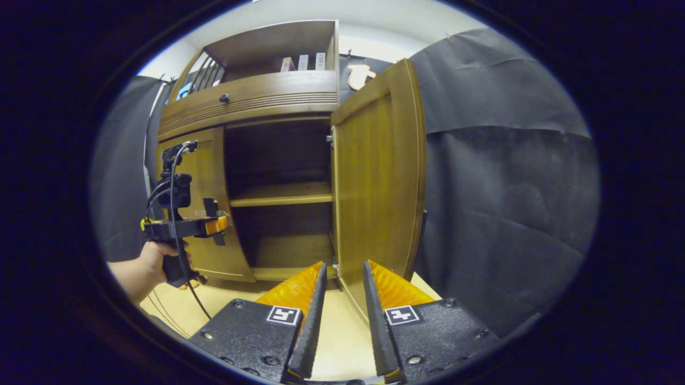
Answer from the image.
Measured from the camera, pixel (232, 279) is 424 mm away.
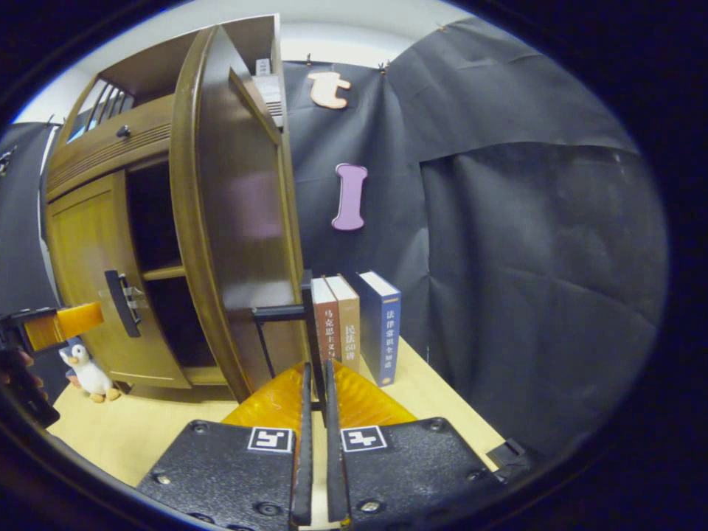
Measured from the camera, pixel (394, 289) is 451 mm away.
